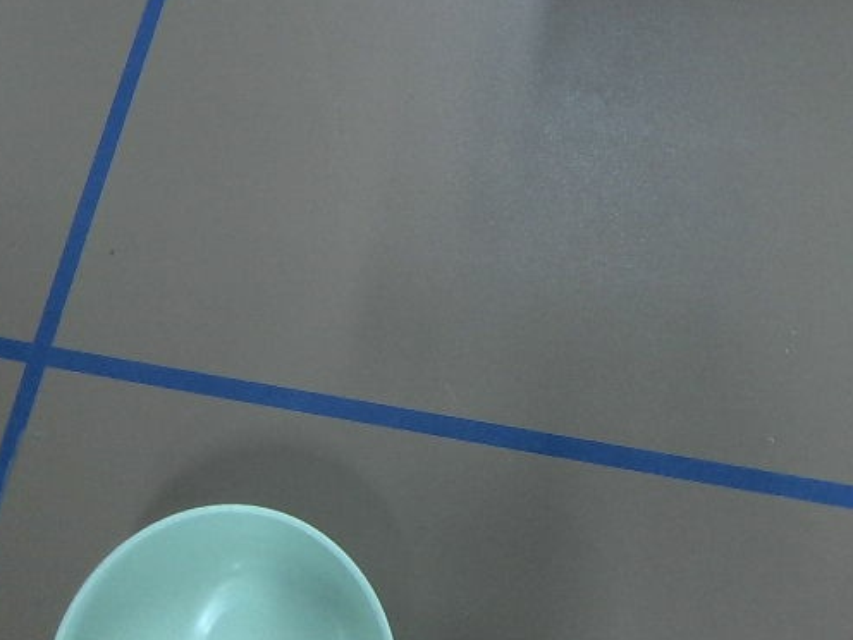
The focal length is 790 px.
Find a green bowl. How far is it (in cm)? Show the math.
Pixel: (220, 611)
Opposite edges: (73, 599), (379, 599)
Apparent size = 379 − 73 = 306 px
True size ≈ 12.2 cm
Distance = focal length × true size / apparent size = 790 × 12.2 / 306 = 31.5 cm
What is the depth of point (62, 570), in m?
0.36
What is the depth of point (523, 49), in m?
0.42
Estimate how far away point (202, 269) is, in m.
0.40
